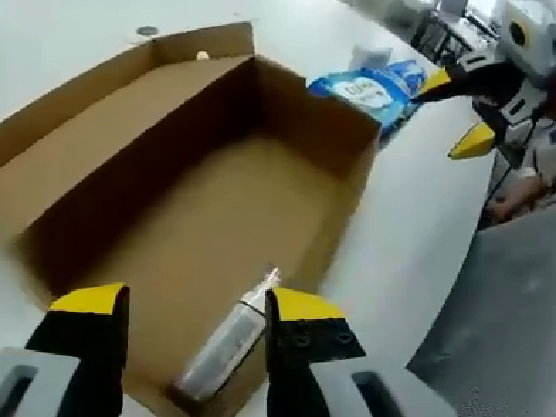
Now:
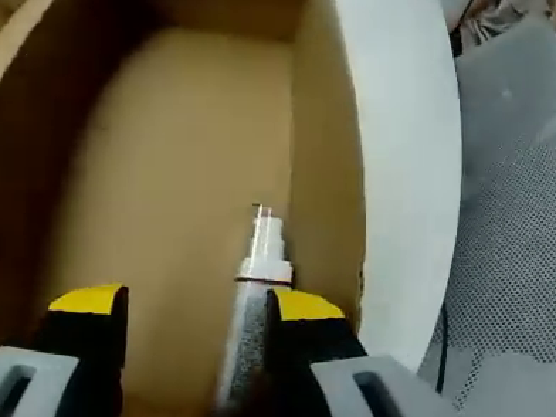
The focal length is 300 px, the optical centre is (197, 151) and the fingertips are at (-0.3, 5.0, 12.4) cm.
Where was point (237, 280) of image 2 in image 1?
[239, 302]
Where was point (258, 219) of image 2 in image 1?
[270, 275]
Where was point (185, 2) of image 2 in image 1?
[286, 117]
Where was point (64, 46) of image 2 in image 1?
[198, 117]
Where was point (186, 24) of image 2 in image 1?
[281, 136]
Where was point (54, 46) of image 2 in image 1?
[187, 114]
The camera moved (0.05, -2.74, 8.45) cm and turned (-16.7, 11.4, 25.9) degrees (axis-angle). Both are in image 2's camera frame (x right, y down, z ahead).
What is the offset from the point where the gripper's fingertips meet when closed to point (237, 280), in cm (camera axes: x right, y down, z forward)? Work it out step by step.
Same point in image 1: (239, 302)
Lens distortion: too large to triangulate
Depth by eye ≈ 13.7 cm
Right of the camera ≈ 1.9 cm
Down from the camera ≈ 6.4 cm
From the fingertips = (right, down, depth) − fingertips = (1.9, 6.4, 13.7) − (-0.3, 5.0, 12.4) = (2.2, 1.4, 1.3) cm
Between the fingers? maybe
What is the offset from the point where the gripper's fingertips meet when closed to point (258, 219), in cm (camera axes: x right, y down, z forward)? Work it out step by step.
Same point in image 1: (270, 275)
Lens distortion: too large to triangulate
Depth by eye ≈ 16.1 cm
Right of the camera ≈ 3.4 cm
Down from the camera ≈ 3.8 cm
From the fingertips = (right, down, depth) − fingertips = (3.4, 3.8, 16.1) − (-0.3, 5.0, 12.4) = (3.7, -1.2, 3.7) cm
Between the fingers? no
